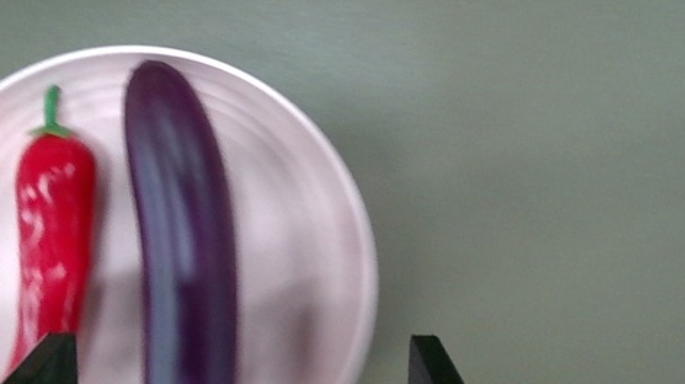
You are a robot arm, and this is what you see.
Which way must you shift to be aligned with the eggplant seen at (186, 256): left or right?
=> left
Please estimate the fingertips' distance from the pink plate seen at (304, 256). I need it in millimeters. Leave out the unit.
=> 92
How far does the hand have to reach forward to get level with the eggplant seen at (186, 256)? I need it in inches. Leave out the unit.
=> 1.6
